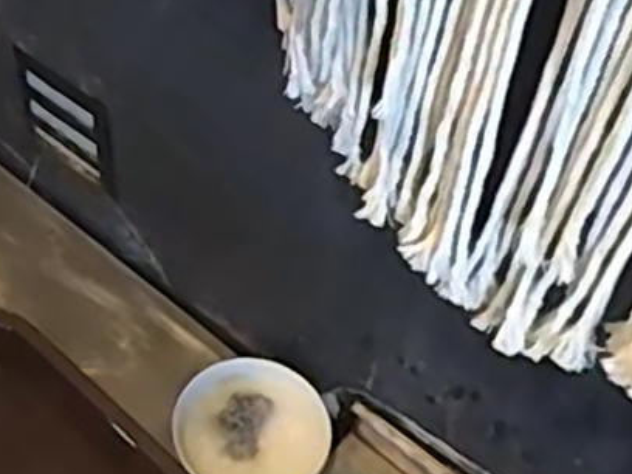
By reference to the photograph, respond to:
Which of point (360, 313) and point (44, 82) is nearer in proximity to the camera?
point (360, 313)

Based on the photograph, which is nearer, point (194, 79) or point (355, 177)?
point (355, 177)

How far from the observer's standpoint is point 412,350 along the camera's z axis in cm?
81.0

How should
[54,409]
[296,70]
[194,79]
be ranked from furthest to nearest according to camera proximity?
1. [54,409]
2. [194,79]
3. [296,70]

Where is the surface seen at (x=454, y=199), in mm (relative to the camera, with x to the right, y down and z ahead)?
(75, -23, 564)

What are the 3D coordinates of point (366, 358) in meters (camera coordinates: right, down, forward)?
(0.039, 0.108, 0.875)

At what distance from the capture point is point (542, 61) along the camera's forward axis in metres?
0.478

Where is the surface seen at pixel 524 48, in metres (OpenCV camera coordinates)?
(0.096, -0.092, 0.473)

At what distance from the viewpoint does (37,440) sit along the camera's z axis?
2.950 ft

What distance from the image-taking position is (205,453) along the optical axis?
902 mm

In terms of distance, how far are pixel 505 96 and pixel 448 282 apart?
0.150 m

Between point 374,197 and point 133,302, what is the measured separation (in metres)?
0.559

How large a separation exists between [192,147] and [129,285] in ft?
0.998

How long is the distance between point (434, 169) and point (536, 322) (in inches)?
4.33

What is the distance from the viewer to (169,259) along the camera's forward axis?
102.6cm

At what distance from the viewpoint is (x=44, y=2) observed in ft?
2.798

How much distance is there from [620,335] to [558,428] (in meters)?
0.209

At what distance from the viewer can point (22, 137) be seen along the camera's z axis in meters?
1.086

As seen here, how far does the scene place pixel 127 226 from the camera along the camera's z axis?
1.019 metres

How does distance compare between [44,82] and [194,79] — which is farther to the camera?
[44,82]

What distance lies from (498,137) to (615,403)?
26.9 centimetres

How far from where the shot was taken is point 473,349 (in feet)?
2.506

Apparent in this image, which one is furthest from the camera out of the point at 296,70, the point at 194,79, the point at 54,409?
the point at 54,409
